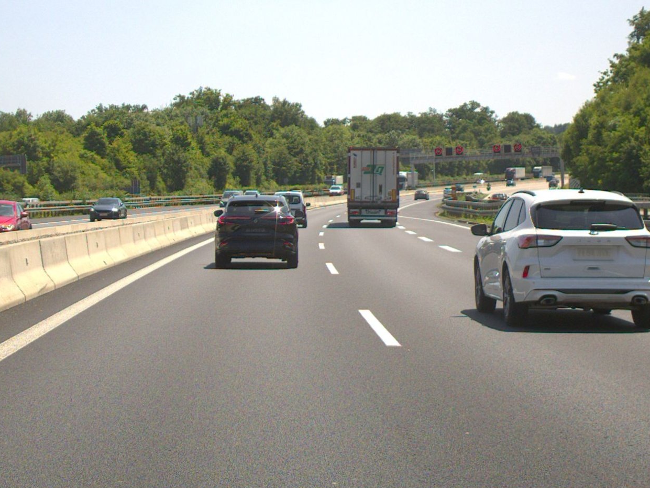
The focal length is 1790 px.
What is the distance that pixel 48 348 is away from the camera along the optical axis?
1798cm

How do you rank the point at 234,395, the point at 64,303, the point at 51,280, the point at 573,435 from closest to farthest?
the point at 573,435 < the point at 234,395 < the point at 64,303 < the point at 51,280

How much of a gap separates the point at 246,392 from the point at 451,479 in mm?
4436

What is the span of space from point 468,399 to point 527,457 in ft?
9.60

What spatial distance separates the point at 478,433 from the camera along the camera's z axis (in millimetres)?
11866

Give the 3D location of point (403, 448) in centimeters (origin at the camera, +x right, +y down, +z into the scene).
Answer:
(48, 124, 1100)

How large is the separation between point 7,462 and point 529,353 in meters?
8.82

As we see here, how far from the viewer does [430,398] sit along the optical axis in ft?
45.7

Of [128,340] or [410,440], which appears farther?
[128,340]

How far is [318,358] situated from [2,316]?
20.9ft

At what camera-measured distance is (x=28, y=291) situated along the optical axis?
2485cm

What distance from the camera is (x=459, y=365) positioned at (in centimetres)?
1661

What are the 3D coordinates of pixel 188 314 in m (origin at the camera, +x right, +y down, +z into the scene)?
(-1.76, 0.91, 23.10)

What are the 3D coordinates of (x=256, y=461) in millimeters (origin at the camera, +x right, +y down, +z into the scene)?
(-406, 1276, 10661)

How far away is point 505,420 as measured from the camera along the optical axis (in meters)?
12.4

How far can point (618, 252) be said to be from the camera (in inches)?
774

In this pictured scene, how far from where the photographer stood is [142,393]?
1396 cm

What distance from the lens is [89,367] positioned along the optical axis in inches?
623

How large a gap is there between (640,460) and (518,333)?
9.69 meters

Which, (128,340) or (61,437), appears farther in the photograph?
(128,340)

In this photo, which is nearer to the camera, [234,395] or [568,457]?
[568,457]

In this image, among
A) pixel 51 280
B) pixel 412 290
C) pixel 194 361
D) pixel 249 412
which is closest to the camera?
pixel 249 412

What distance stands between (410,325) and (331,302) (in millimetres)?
4661
